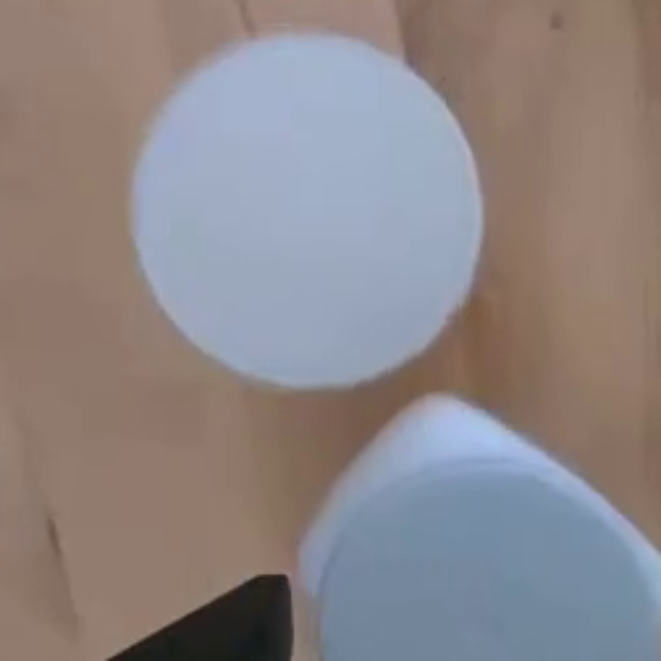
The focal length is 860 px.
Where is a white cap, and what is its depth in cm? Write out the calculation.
Pixel: (305, 177)
Endpoints: (132, 209), (481, 209)
Span in pixels = 481 - 132 = 349 px
Real span: about 4.4 cm
Depth = focal length * real span / span in pixels = 860 * 4.4 / 349 = 10.8 cm
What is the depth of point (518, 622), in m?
0.089
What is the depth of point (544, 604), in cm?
8.9
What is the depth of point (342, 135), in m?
0.106
